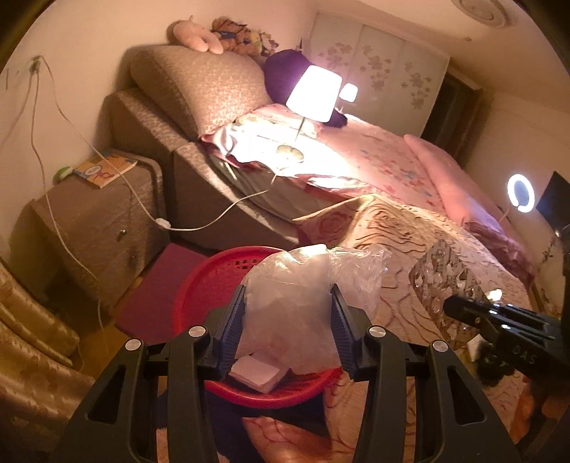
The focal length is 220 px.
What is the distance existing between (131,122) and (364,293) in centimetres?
91.9

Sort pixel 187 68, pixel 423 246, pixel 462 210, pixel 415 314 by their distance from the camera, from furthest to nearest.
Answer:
pixel 462 210, pixel 187 68, pixel 423 246, pixel 415 314

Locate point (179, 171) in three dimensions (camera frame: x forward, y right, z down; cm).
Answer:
(69.9, -37.5, -23.7)

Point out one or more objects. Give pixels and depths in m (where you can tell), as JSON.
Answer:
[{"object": "crumpled clear plastic bag", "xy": [295, 306]}, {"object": "red basket", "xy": [200, 285], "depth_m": 0.259}]

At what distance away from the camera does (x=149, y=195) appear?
26.17 inches

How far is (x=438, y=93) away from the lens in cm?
231.3

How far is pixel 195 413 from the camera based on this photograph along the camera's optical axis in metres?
0.039

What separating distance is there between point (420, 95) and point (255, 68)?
9.624 ft

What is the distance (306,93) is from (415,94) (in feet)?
10.748

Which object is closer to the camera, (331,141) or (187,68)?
(187,68)

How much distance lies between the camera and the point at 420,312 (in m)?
0.206

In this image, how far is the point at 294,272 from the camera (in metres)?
0.115

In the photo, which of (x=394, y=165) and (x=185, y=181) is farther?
(x=394, y=165)

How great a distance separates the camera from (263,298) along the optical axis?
112mm

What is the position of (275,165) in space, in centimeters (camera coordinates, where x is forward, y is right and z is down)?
(73.9, -3.4, -25.0)

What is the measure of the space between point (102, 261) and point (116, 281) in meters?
0.123

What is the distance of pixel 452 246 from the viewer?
335mm

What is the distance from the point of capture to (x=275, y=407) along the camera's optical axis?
0.539ft
